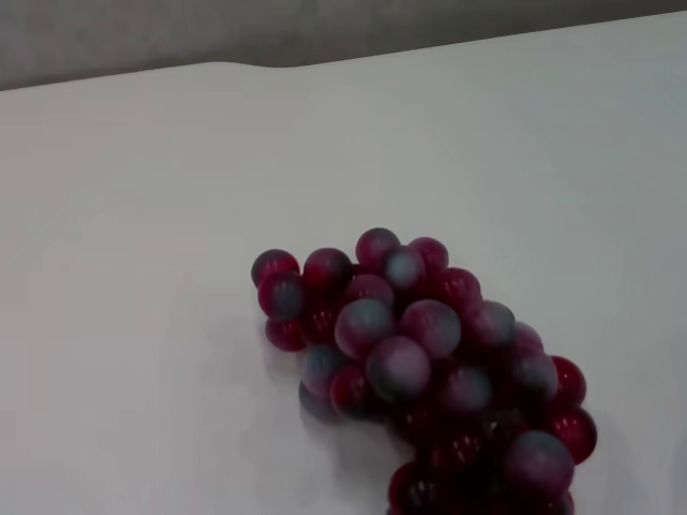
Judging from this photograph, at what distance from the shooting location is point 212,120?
1.315 ft

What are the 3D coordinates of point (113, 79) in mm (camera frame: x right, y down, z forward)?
(-147, -119, 434)

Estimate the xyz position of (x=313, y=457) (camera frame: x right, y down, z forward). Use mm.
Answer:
(-8, 72, 238)

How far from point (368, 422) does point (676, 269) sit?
16.1 centimetres

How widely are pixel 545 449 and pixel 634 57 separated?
1.107 feet

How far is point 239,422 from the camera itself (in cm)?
25.0

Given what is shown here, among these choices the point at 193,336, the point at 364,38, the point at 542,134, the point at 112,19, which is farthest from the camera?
the point at 364,38

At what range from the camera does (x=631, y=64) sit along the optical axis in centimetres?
43.2

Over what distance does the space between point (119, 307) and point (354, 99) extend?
0.202m

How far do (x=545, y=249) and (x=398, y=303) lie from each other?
101mm

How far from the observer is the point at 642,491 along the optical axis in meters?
0.224

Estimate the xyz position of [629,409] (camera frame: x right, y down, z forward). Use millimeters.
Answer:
(110, 56, 248)

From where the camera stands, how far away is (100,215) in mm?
344

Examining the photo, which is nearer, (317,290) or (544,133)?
(317,290)

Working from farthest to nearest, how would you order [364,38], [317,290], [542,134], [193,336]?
[364,38]
[542,134]
[193,336]
[317,290]

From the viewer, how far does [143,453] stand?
24.3cm

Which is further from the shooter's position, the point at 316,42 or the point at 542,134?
the point at 316,42

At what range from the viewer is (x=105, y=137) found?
39.2 centimetres

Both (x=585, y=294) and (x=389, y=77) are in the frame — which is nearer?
(x=585, y=294)

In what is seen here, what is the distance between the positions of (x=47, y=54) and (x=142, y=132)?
0.100 metres

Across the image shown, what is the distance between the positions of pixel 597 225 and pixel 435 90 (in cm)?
14.8

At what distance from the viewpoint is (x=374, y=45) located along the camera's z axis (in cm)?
48.0

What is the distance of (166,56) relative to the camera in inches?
17.75
